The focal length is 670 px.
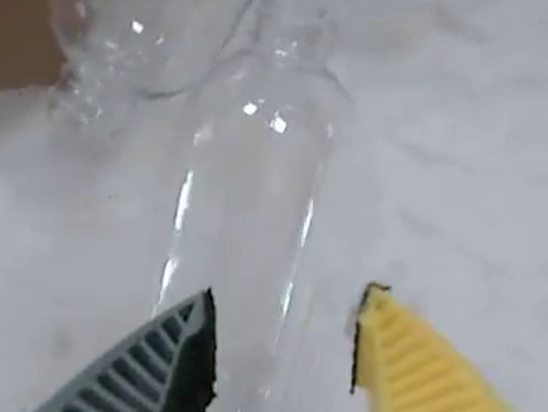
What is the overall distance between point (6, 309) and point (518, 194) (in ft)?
0.54

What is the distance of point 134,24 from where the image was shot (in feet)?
0.63

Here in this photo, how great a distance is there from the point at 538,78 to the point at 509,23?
1.5cm

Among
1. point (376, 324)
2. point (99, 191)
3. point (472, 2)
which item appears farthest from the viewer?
point (99, 191)

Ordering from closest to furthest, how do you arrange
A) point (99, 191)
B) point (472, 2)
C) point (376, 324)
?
point (376, 324) < point (472, 2) < point (99, 191)

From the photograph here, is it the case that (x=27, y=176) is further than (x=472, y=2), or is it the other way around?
(x=27, y=176)

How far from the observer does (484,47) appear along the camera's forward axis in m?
0.16

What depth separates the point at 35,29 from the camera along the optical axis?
0.19 m

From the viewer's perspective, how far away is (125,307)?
21.1 cm

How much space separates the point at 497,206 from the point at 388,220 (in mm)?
28

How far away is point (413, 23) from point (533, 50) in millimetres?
29

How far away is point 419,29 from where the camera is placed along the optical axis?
0.551 ft

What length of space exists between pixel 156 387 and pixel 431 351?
0.150 feet

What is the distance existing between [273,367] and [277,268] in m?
0.03

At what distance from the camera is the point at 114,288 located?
0.21m

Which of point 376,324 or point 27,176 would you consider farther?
point 27,176

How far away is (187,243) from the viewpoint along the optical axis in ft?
0.65

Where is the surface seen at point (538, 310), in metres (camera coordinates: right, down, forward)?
(0.066, 0.026, 0.171)

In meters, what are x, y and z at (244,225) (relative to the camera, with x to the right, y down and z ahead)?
(-0.008, 0.006, 0.193)

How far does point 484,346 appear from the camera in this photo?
17.7 cm

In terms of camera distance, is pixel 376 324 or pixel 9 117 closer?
pixel 376 324

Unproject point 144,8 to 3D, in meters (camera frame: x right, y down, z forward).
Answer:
(-0.036, -0.055, 0.189)

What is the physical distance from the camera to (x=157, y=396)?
0.332 feet
